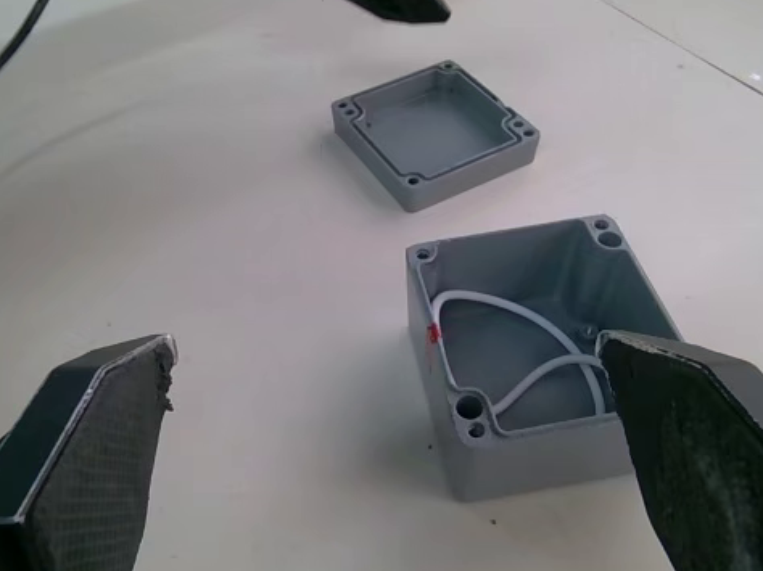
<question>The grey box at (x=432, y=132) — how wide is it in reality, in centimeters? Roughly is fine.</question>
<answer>7 centimeters.</answer>
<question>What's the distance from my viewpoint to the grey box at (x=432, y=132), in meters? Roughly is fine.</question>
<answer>0.31 meters.</answer>
